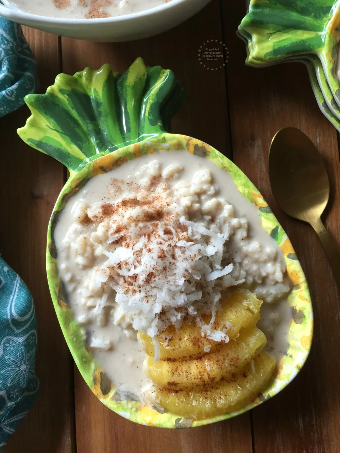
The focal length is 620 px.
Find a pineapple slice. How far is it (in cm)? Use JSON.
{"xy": [191, 333], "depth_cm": 36.8}
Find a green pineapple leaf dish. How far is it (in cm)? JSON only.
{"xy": [109, 143], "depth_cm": 41.1}
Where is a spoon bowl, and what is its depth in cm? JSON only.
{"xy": [298, 175], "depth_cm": 41.9}
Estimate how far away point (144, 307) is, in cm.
36.6
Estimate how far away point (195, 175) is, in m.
0.395
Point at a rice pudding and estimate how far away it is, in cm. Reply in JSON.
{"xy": [164, 259], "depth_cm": 36.6}
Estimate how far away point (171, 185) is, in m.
0.395
